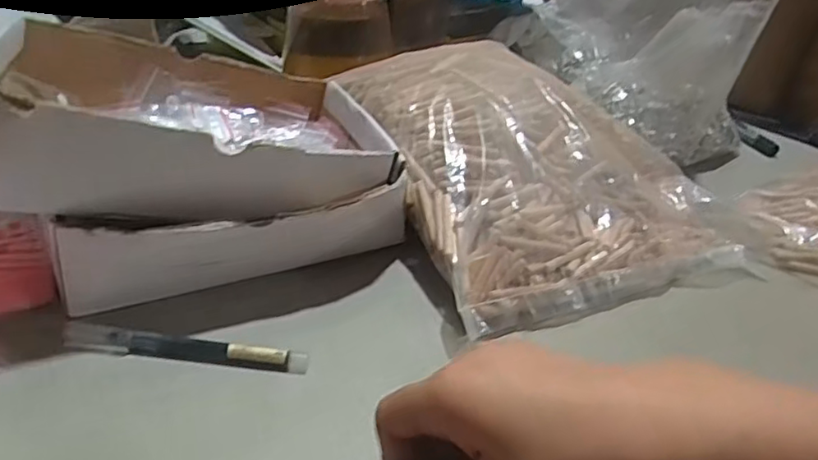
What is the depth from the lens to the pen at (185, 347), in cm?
35.6
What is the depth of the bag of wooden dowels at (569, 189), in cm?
50.0
